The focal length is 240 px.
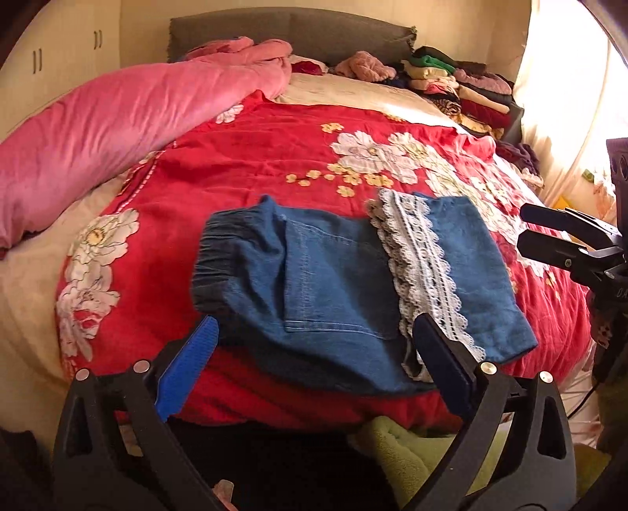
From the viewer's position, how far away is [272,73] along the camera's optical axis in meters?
0.700

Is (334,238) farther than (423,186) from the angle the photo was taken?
No

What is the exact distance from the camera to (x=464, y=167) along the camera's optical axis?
18.74 inches

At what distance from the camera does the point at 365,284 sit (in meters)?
0.208

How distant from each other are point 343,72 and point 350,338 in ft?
6.185

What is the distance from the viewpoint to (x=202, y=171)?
0.317 m

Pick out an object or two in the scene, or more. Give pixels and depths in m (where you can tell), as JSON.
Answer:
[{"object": "white lace strip", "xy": [420, 270]}, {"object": "red flowered blanket", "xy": [252, 166], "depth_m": 0.330}, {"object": "stretchy waistband", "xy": [214, 260], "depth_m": 0.157}, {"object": "back pocket", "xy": [333, 283], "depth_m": 0.188}]

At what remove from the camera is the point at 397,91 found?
1227 mm

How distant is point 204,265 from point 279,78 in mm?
878

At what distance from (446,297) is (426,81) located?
6.017 ft

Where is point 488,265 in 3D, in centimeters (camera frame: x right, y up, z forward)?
(20.8, -1.8, 23.2)

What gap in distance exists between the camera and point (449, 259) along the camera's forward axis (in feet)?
0.743

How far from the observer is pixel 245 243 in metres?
0.159

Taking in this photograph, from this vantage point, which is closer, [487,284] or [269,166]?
[487,284]

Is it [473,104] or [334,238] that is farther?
[473,104]

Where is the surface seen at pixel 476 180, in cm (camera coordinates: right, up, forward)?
(37.1, 16.0, 44.3)

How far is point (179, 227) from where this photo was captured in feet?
0.755

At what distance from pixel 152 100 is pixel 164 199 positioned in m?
0.240
